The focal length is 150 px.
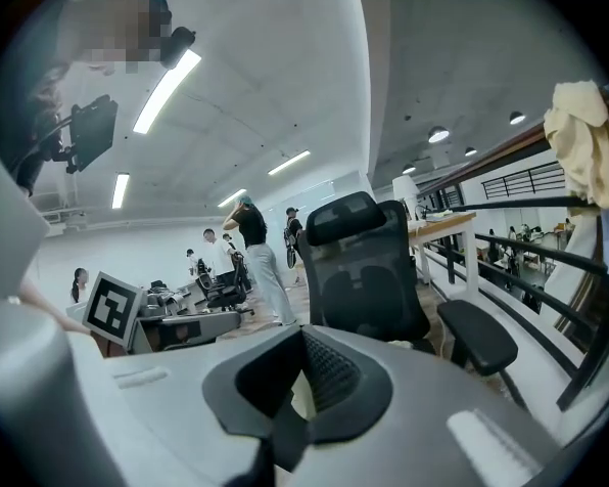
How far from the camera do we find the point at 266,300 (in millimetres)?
1690

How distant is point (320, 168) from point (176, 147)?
3850 millimetres

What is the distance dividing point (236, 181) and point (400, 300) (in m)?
5.63

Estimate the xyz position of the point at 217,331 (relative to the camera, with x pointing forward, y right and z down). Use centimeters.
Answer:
(15.8, -10.7, 10.8)

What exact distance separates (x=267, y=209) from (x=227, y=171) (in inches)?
71.61

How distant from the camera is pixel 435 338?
73.3 cm

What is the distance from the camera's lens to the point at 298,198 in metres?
4.90

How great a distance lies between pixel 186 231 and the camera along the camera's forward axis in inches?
168.08

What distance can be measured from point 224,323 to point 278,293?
1.56 m

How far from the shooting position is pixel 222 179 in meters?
4.56

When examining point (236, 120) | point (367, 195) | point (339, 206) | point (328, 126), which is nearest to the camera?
point (367, 195)

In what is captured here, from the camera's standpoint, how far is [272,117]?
9.495 feet

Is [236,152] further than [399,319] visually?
Yes

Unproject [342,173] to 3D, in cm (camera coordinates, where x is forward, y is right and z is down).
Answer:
(430.3, 113.2, -207.7)

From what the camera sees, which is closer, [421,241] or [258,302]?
[421,241]

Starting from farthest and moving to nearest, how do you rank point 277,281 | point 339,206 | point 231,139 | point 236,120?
point 231,139
point 236,120
point 277,281
point 339,206

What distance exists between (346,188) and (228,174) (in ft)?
12.36

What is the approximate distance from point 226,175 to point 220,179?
0.940 ft

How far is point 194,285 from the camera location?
3.66m

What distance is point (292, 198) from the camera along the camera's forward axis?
4.97 metres

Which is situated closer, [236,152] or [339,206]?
[339,206]

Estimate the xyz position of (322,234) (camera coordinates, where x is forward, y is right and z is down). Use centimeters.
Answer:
(69.1, 8.1, -3.9)

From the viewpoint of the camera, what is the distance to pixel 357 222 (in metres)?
0.62
